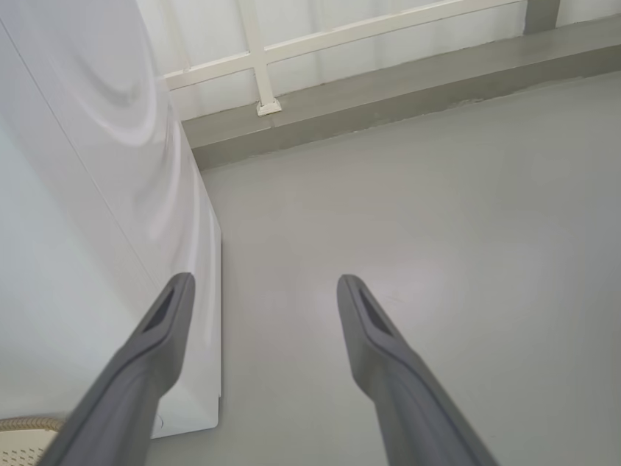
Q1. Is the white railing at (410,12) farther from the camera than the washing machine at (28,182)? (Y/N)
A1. Y

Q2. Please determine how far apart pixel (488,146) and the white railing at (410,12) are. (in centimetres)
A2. They're about 46.2 centimetres apart.

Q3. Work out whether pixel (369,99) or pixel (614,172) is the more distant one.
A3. Pixel (369,99), I'd say.

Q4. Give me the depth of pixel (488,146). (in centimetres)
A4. The depth is 89.6 centimetres.

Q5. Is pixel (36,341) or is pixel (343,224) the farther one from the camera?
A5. Pixel (343,224), I'd say.

